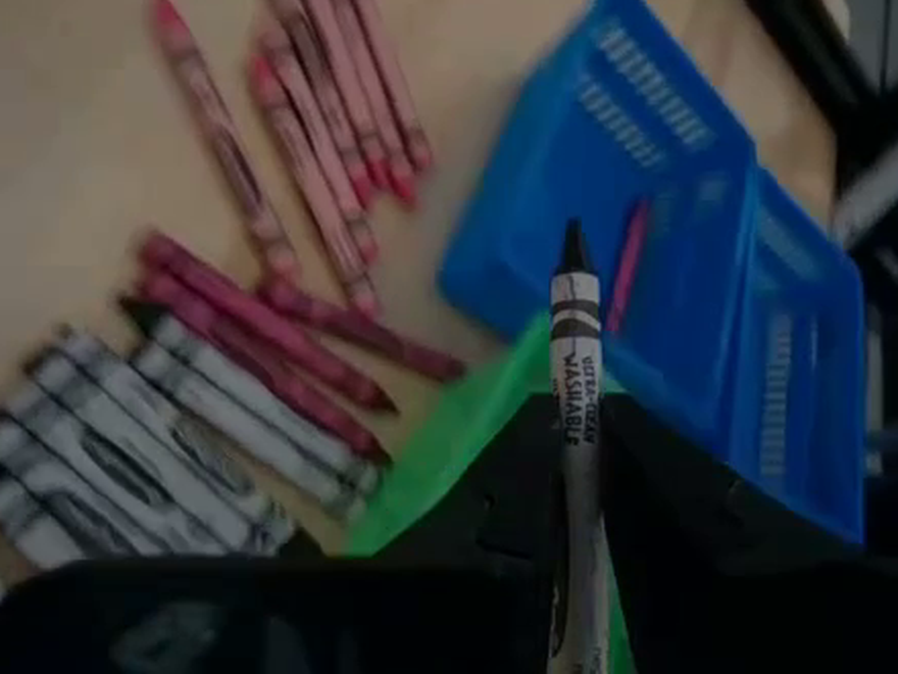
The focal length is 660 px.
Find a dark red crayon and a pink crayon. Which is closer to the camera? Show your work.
Dark red crayon: pixel (164, 256), depth ≈ 18.0 cm
Pink crayon: pixel (401, 94), depth ≈ 24.5 cm
Comparison: 18.0 < 24.5
Answer: dark red crayon
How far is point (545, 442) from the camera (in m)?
0.085
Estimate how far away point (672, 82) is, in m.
0.295
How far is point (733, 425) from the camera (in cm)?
25.6
